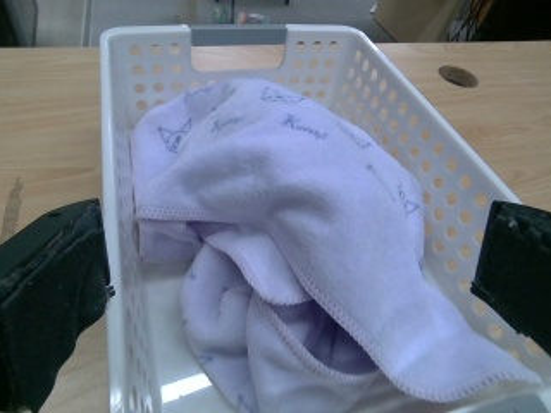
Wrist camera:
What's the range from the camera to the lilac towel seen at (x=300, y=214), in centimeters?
18.8 cm.
